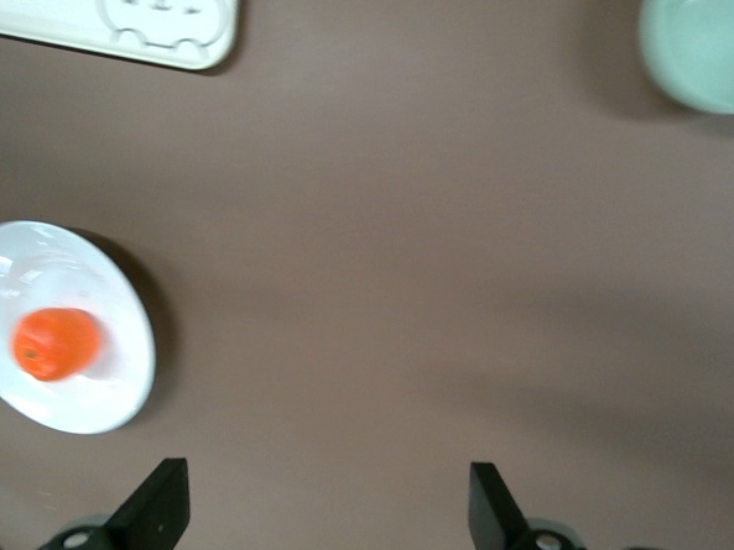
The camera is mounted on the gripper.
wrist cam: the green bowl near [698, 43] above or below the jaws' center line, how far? Up: 21.3 cm.
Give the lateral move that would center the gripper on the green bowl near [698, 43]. Right: 23.9 cm.
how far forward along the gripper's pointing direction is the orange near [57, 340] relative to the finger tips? Around 28.8 cm.
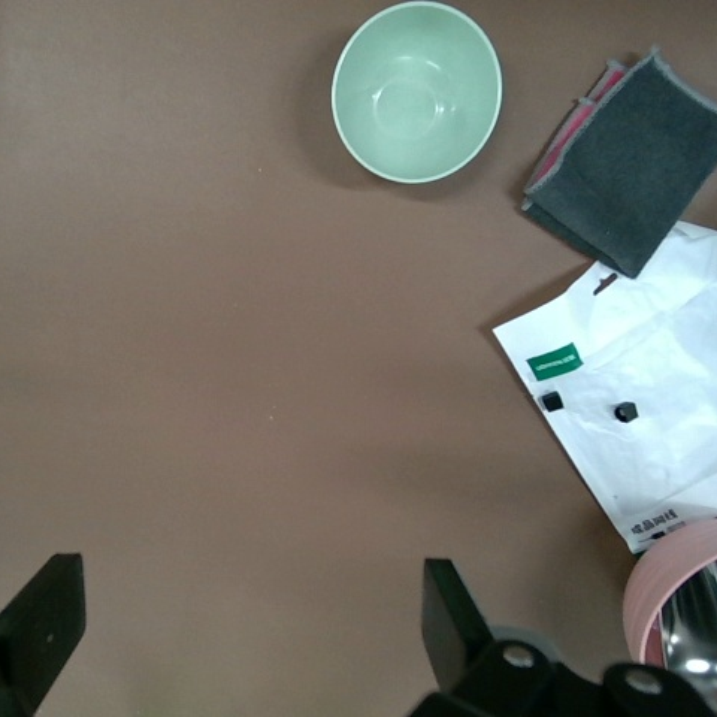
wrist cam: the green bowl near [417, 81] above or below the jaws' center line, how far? Up: 24.2 cm.
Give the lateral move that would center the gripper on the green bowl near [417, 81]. Right: 10.8 cm.
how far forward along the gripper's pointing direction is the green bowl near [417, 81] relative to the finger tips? Around 31.2 cm.
